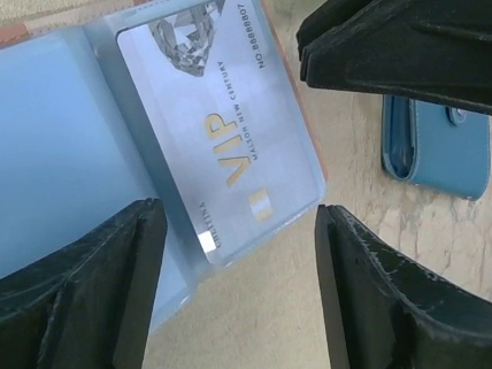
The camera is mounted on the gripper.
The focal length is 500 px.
As seen in the photo, from the gripper the white VIP card is off to the left.
Vertical direction in the photo, the card holder at (435, 135) to the white VIP card: up.
For the card holder at (435, 135) to get to the white VIP card, it must be dragged across the image to the left.
Against the white VIP card, in depth from the camera, the card holder at (435, 135) is farther.
